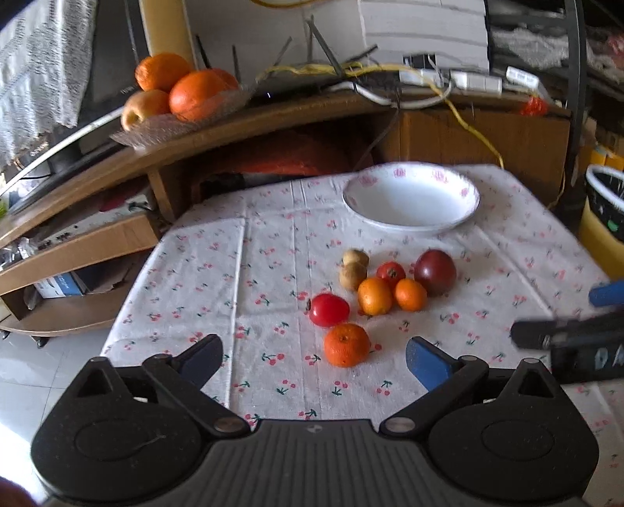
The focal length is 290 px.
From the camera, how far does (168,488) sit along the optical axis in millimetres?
37

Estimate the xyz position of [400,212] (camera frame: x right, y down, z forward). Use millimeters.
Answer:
(114, -76, 365)

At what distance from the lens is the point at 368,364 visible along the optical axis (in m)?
0.217

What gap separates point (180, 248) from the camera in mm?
370

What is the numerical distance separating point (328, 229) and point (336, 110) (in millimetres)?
179

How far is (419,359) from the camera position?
123mm

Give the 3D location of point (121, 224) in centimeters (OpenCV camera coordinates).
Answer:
(-29.1, -6.9, 36.6)

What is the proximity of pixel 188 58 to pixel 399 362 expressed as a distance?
0.623 meters

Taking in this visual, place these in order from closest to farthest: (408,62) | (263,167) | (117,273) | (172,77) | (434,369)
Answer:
(434,369), (172,77), (263,167), (408,62), (117,273)

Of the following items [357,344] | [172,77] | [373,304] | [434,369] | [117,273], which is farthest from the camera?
[117,273]

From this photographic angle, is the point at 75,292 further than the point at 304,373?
Yes

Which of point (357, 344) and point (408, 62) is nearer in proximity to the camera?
point (357, 344)

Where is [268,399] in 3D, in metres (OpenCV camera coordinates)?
(-0.034, 0.097, 0.201)

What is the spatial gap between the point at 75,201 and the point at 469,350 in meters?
0.536

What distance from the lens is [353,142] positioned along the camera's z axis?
58.3cm

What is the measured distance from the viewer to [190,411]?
6.2 cm

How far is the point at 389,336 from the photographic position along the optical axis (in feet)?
0.767

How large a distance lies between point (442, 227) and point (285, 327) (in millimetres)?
194

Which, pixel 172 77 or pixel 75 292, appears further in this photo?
pixel 75 292

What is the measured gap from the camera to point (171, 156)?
0.347m

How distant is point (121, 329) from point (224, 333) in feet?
0.424

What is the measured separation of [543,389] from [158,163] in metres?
0.469

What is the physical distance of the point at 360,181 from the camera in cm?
40.4
